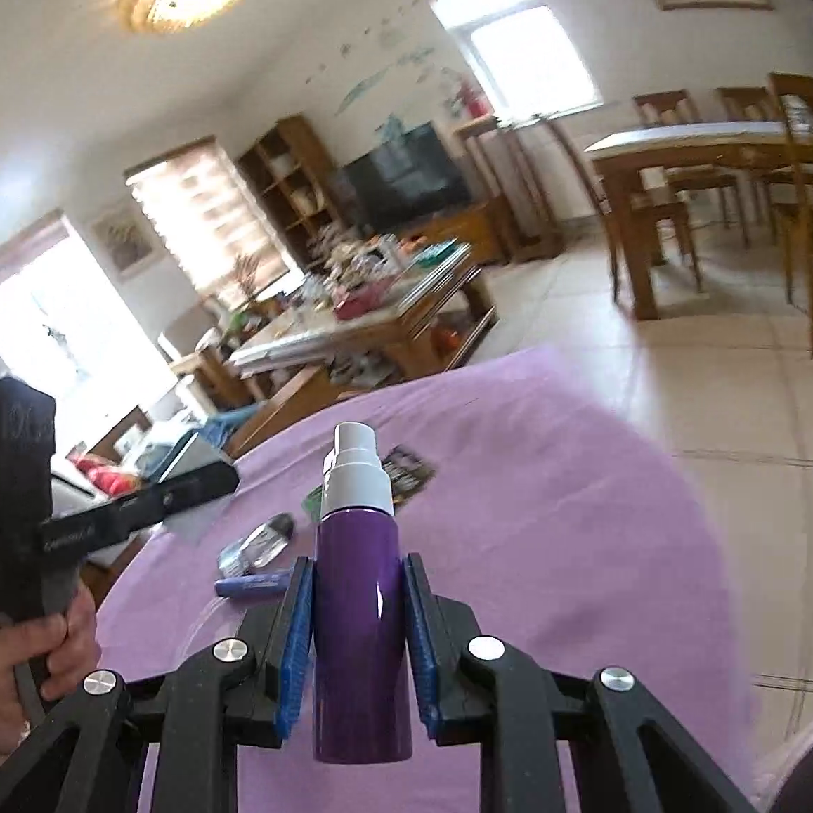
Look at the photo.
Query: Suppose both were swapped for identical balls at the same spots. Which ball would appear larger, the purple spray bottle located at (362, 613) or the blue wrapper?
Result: The purple spray bottle.
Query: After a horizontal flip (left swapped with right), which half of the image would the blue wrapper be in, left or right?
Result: Right.
